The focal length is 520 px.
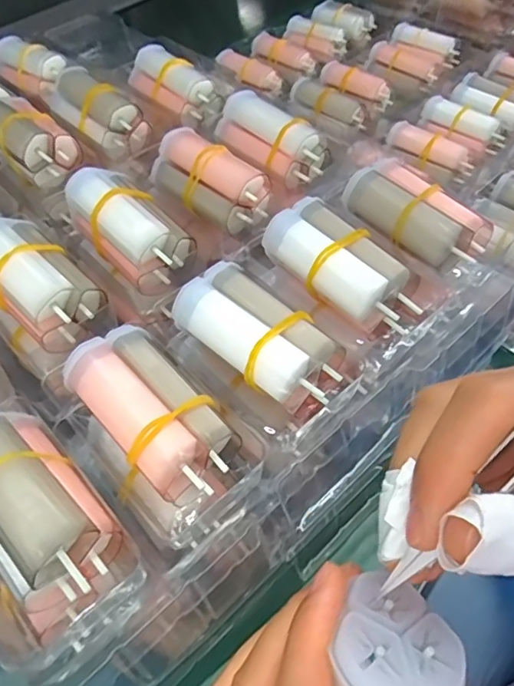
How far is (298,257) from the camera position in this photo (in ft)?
0.759

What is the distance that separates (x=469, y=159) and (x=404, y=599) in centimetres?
33.5

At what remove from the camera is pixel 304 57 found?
0.480m

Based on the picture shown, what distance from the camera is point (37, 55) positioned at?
1.165 feet

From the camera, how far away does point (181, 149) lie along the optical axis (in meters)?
0.274

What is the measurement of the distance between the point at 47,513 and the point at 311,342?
4.22 inches

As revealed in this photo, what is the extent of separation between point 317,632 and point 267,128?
0.808 ft

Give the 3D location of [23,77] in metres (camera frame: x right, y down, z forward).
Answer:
(-0.160, -0.182, 0.358)

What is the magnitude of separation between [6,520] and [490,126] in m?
0.414

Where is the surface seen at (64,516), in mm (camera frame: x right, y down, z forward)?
(-61, 55, 165)

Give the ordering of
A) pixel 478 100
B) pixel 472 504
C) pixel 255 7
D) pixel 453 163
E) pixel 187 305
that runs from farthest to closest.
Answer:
1. pixel 255 7
2. pixel 478 100
3. pixel 453 163
4. pixel 187 305
5. pixel 472 504

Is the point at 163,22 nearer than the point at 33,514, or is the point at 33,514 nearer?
the point at 33,514

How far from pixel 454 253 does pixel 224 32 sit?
161.3cm

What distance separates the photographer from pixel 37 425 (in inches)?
7.82

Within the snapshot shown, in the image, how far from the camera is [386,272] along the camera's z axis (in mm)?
217

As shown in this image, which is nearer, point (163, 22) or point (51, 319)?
point (51, 319)

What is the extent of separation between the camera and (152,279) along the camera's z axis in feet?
0.809

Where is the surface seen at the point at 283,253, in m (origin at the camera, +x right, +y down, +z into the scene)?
(0.012, -0.040, 0.234)

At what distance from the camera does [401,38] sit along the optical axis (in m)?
0.504

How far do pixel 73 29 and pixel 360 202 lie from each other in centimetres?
30.9

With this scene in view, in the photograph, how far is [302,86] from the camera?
43.3 centimetres

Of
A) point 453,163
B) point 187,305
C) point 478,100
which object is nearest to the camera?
point 187,305

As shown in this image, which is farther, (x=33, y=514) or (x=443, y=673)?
(x=33, y=514)
